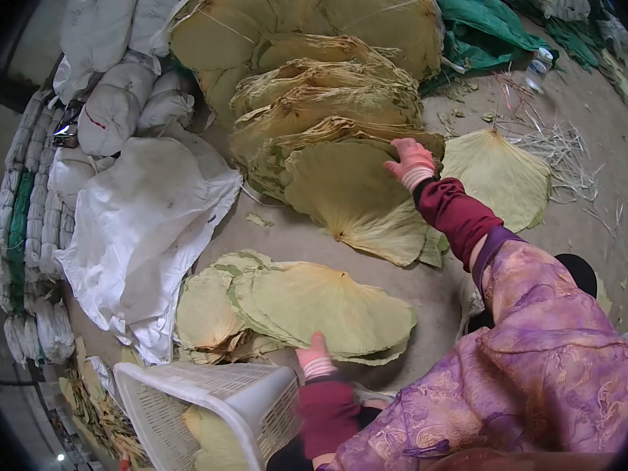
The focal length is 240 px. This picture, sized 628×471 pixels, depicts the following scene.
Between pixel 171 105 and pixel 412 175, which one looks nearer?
pixel 412 175

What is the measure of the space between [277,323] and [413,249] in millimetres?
400

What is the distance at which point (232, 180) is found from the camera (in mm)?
843

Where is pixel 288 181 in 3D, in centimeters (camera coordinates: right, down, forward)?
(-7.1, -14.7, 65.2)

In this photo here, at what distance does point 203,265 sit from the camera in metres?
0.843

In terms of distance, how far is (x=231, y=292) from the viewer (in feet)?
1.960

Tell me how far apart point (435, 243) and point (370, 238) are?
7.27 inches

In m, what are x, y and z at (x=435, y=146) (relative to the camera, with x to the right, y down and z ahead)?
(0.295, -0.218, 0.509)

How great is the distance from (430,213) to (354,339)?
0.978 feet

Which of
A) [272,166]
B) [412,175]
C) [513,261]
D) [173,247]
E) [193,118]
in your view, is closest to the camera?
[513,261]

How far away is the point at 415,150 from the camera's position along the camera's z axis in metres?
0.460

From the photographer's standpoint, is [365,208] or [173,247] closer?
[365,208]

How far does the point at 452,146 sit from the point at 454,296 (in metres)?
0.447

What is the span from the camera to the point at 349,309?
21.85 inches

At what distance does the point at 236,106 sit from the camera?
0.653 metres

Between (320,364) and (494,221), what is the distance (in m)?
0.388

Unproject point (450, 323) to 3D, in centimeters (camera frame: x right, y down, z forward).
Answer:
(38.7, 25.3, 57.7)

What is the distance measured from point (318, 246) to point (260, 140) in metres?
0.355

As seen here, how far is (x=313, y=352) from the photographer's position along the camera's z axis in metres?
0.430

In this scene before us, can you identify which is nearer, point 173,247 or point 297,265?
point 297,265

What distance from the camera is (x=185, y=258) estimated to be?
0.853 m

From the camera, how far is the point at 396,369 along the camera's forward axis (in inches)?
23.54

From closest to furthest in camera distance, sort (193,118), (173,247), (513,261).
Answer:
(513,261), (173,247), (193,118)
